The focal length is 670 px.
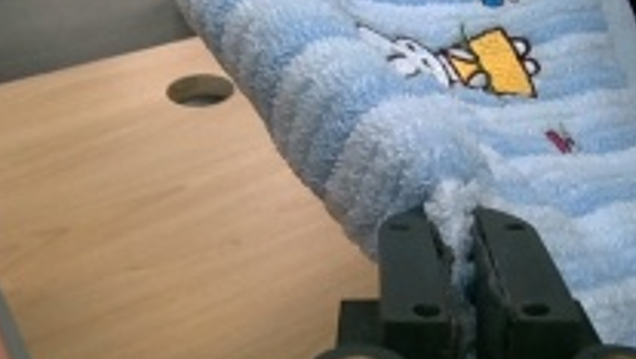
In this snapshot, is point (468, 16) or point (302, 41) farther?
point (468, 16)

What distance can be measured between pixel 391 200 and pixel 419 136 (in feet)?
0.041

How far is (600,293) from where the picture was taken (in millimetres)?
145

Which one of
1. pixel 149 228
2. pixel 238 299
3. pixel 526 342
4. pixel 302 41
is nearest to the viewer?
pixel 526 342

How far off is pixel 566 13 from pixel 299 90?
0.107m

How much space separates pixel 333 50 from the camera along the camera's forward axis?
12.8 centimetres

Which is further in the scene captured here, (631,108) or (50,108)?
(50,108)

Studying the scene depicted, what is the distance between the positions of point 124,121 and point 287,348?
23.4 centimetres

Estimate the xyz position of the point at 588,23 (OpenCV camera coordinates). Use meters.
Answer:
(0.080, -0.046, 0.193)

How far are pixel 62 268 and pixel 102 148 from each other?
0.366ft

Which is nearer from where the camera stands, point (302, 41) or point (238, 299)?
point (302, 41)

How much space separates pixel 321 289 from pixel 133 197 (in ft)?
0.445

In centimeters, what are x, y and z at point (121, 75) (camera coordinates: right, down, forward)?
(-14.9, -7.9, 53.3)

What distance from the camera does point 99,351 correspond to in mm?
317

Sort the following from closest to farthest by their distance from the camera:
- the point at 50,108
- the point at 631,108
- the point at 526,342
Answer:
the point at 526,342
the point at 631,108
the point at 50,108

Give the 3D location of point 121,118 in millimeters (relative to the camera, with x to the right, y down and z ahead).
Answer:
(-136, -42, 484)

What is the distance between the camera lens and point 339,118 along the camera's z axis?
0.402 feet

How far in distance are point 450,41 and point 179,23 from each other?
1866 millimetres

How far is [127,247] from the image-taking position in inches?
14.79

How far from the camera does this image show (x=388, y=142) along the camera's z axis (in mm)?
116

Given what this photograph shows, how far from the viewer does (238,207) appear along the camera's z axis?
0.403 m

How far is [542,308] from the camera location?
3.06 inches

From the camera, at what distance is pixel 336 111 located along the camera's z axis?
0.402ft
